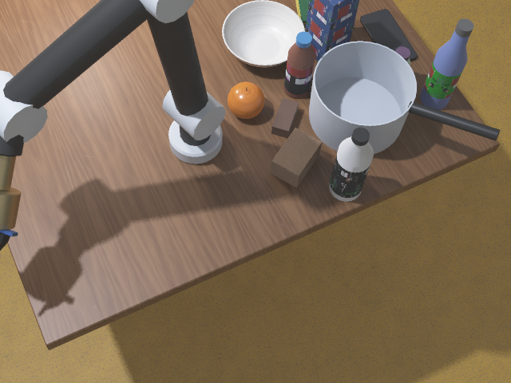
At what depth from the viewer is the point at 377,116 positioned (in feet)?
5.038

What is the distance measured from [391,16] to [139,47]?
1.833ft

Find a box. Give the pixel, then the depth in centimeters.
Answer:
(295,157), 143.1 centimeters

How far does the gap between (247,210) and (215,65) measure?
34.7cm

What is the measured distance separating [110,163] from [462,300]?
1.156 meters

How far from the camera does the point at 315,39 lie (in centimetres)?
155.6

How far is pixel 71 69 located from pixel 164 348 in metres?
1.110

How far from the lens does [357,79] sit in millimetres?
1578

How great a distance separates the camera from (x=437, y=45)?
256.0 centimetres

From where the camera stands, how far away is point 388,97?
5.116 ft

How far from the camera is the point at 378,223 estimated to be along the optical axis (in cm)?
223.2

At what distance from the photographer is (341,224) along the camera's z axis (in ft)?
7.305

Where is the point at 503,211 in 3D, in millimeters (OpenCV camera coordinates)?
(751, 62, 2267)

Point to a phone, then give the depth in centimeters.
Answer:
(386, 31), 163.7 centimeters

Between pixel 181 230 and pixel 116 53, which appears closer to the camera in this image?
pixel 181 230

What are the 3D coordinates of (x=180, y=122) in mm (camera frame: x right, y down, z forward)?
(-137, -127, 1373)

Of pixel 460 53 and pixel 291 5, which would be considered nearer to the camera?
pixel 460 53

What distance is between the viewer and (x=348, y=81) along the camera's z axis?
1.575 meters

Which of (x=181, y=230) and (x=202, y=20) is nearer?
(x=181, y=230)
